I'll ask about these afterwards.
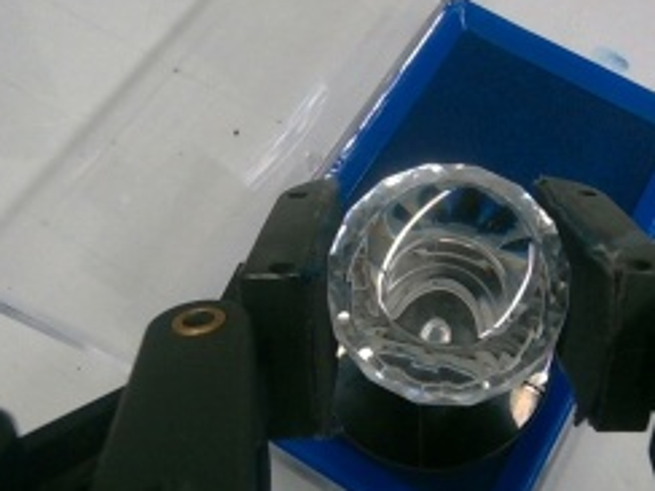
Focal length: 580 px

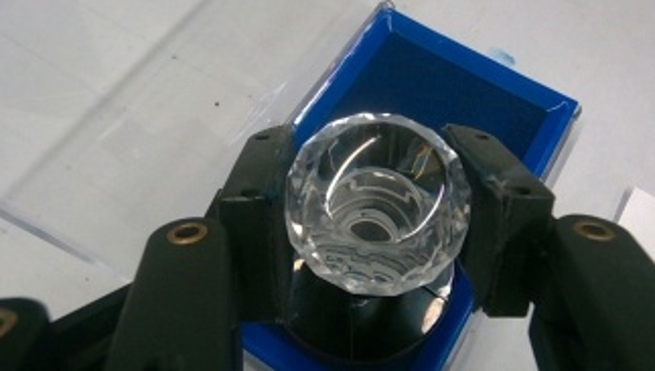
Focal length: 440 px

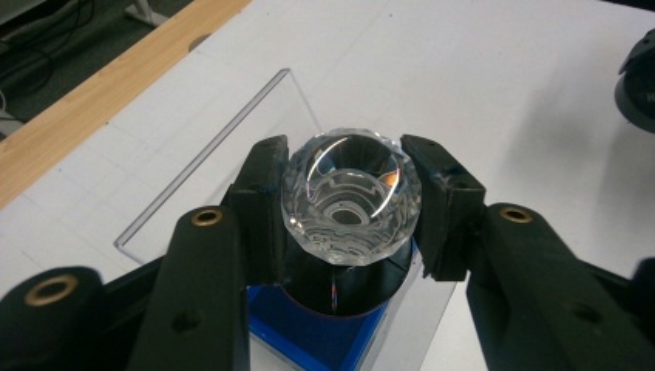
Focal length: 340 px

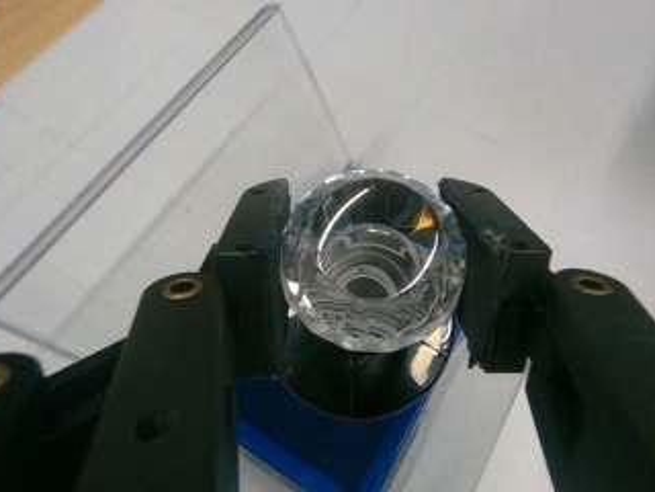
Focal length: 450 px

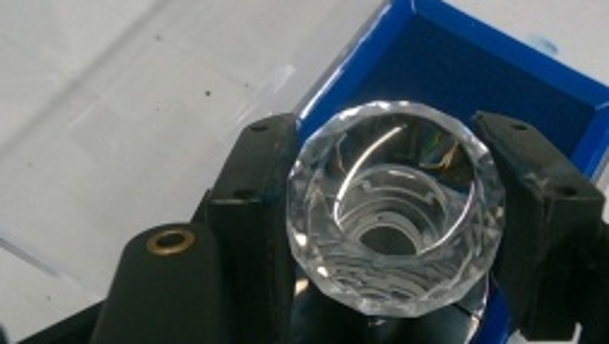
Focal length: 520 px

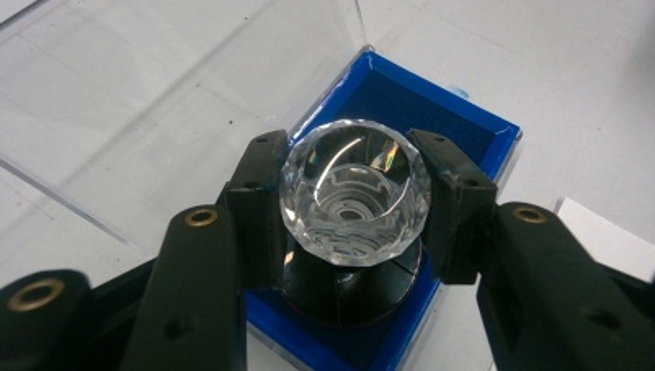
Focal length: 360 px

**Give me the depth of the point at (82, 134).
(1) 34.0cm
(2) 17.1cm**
2

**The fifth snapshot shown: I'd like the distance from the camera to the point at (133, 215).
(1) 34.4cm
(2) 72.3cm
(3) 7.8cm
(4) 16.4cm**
4

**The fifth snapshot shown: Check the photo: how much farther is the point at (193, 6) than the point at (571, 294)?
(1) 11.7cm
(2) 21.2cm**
1

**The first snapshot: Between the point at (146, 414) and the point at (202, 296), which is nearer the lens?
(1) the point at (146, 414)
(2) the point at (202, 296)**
1

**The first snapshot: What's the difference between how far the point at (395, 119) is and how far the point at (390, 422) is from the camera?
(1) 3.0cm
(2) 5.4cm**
2

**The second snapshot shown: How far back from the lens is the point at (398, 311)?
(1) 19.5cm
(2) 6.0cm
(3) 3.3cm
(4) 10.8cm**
4

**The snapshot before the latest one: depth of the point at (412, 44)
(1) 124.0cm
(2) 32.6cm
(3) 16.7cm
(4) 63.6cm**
3

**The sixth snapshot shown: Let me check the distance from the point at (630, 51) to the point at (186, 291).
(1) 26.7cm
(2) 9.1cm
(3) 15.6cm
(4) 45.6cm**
1

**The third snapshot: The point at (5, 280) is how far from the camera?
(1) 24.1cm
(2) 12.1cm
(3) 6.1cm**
1

